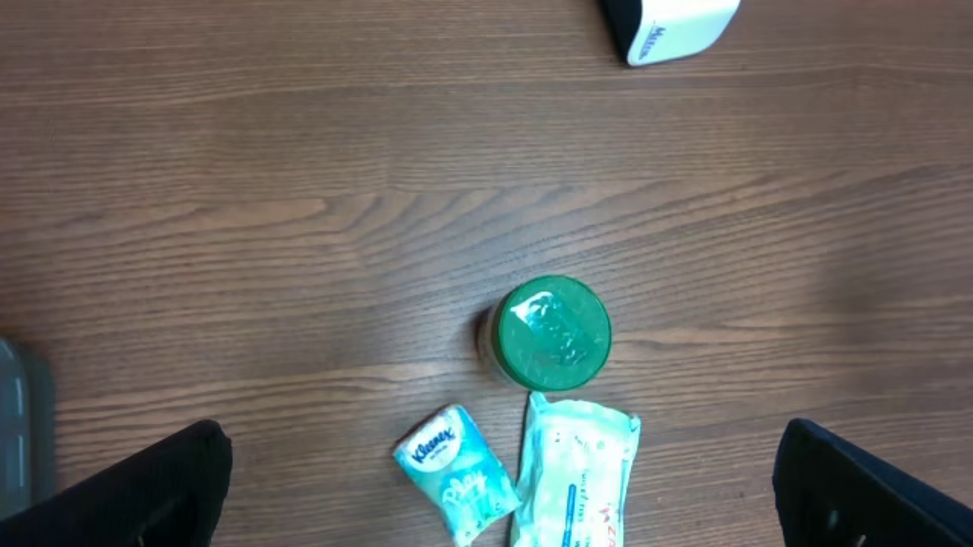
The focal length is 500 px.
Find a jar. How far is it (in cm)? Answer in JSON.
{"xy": [545, 328], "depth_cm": 27.0}
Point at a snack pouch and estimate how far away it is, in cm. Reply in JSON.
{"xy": [579, 433], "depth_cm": 32.5}
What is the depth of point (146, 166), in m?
0.341
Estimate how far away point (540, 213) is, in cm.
37.7
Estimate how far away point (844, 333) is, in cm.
39.6
